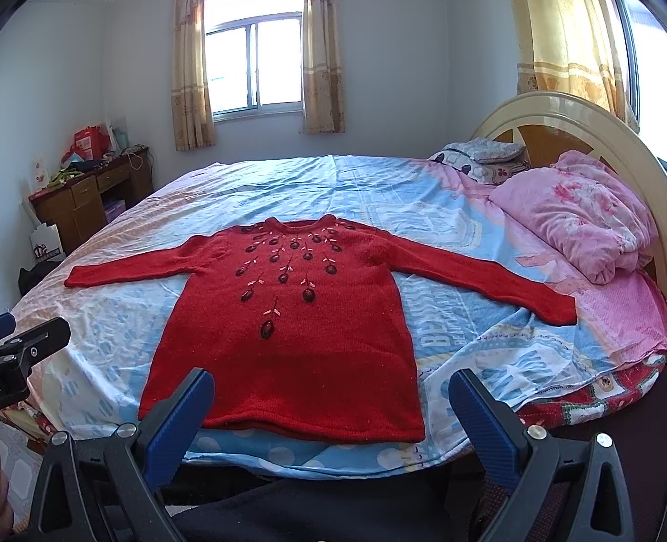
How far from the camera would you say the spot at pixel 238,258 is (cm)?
53.3 cm.

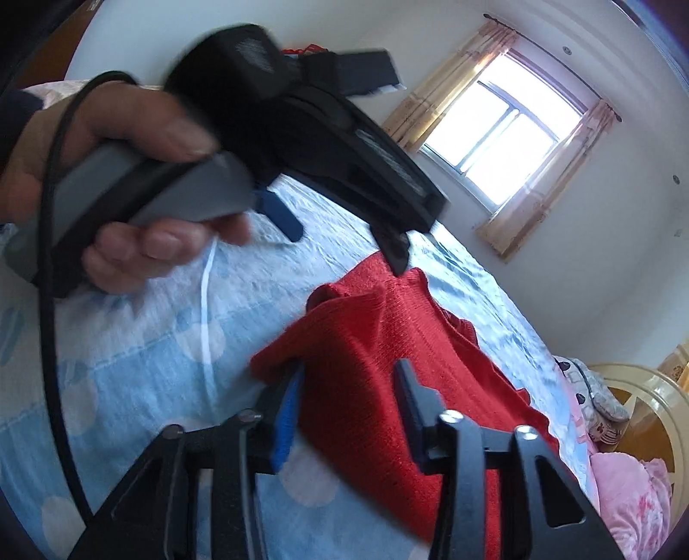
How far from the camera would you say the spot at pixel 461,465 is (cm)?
5.3 cm.

